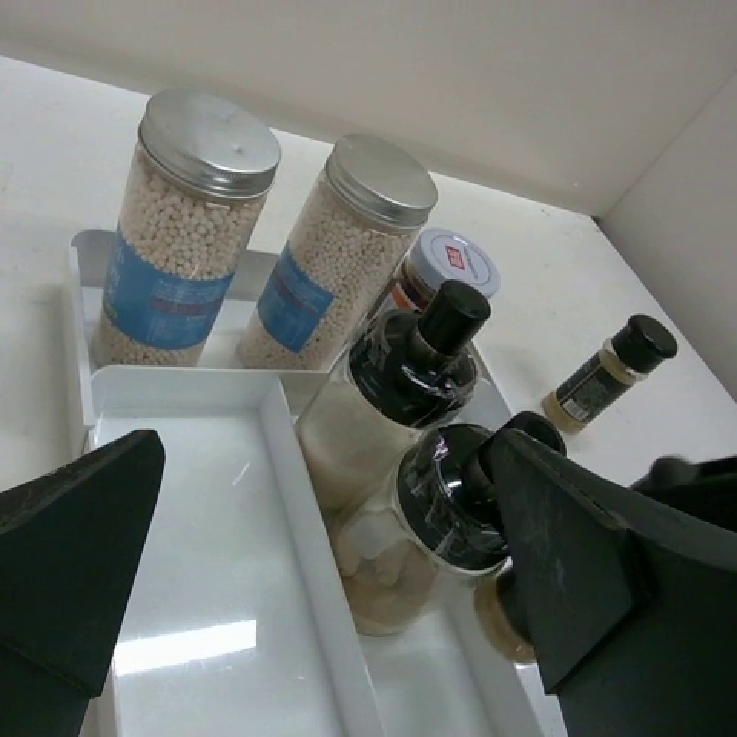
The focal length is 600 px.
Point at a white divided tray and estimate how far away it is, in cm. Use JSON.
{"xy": [237, 579], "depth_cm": 28.9}
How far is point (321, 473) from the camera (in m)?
0.315
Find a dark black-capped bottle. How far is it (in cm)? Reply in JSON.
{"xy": [404, 376], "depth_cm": 26.4}
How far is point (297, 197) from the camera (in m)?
0.534
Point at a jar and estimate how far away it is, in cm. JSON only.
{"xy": [206, 160], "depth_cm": 23.3}
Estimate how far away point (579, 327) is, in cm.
61.3
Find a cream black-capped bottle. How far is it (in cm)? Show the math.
Pixel: (642, 344)
Edges: (593, 356), (623, 391)
Apparent span = √((623 − 593)² + (391 − 356)²) = 46 px
True span ≈ 3.4 cm
Distance = focal length × true span ÷ apparent span = 600 × 3.4 ÷ 46 = 44.3 cm
